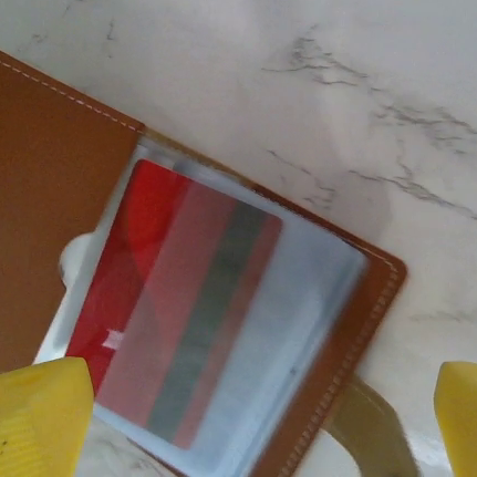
delta to the wallet @ (23,161) (gripper frame): 79mm to the left, 29mm up, 65mm forward
